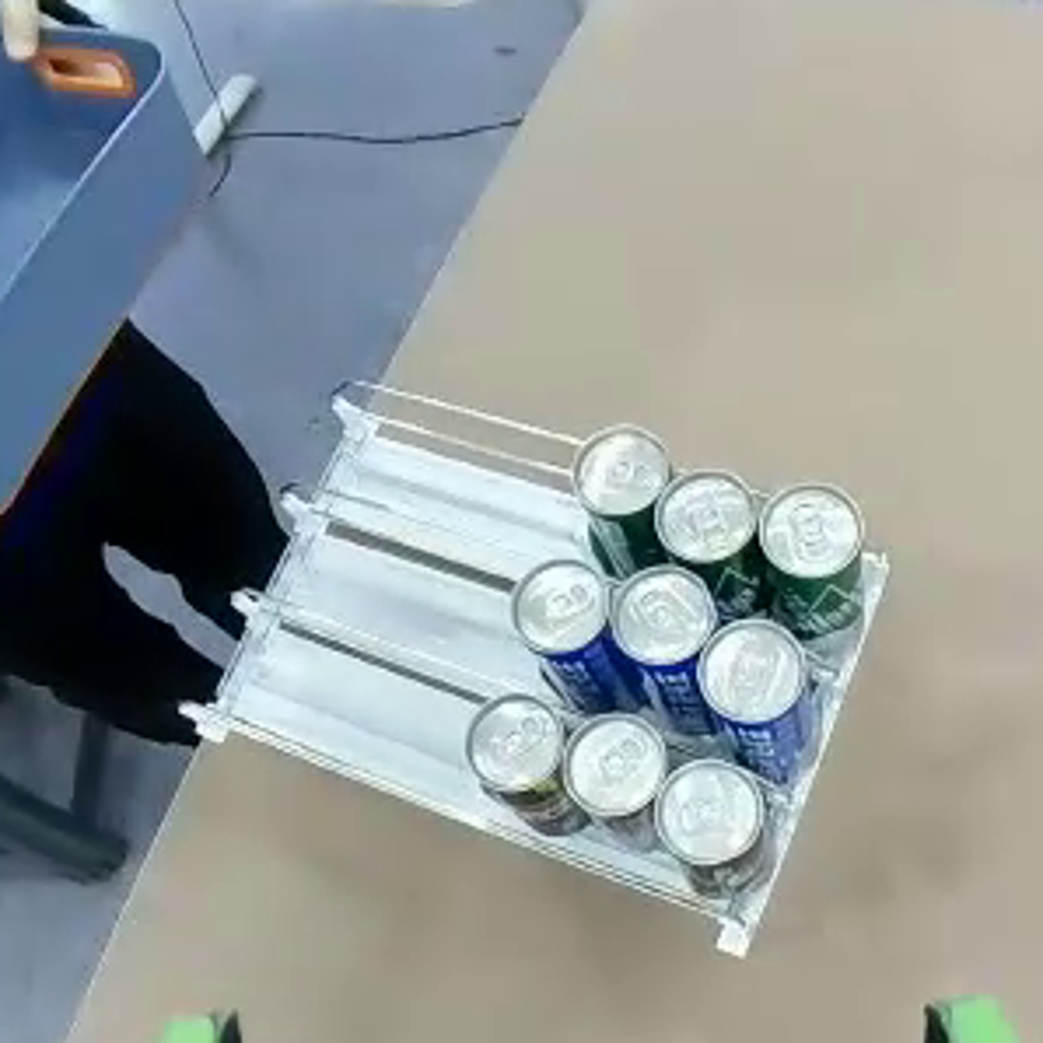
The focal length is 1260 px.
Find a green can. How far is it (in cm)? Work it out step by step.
Position in the image: (813, 526)
Edges: (768, 561), (862, 561)
Size in pixels = 862 - 768 = 94 px
Real size ≈ 4.7 cm
Distance from the camera = focal length · real size / size in pixels = 1260 · 4.7 / 94 = 63.0 cm
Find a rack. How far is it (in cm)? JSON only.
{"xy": [379, 638], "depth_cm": 79.0}
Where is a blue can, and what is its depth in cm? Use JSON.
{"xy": [558, 603], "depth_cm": 62.2}
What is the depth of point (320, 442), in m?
1.97
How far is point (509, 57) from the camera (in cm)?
217.5
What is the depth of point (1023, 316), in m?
0.78
